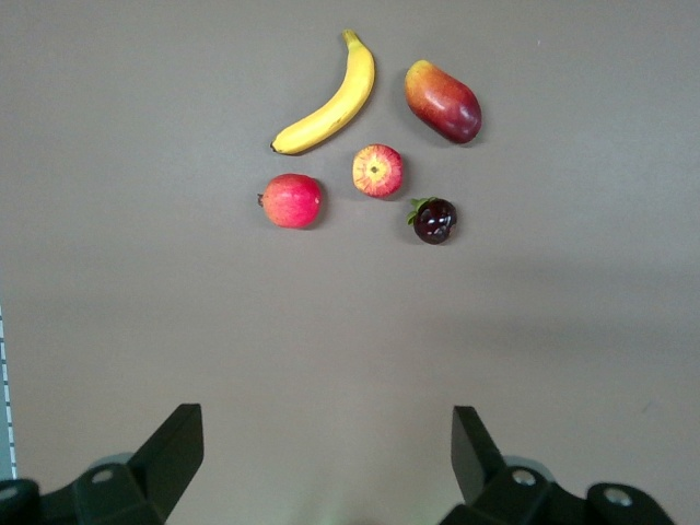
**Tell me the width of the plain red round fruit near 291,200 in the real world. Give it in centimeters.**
It measures about 7.9 cm.

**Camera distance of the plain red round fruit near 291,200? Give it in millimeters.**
That's 558 mm.

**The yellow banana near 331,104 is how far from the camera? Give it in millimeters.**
That's 566 mm.

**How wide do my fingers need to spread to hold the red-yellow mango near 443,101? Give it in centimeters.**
Approximately 6.5 cm.

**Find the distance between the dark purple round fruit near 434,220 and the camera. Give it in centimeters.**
Roughly 55.1 cm from the viewpoint.

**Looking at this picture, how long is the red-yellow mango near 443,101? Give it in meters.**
It's about 0.118 m long.

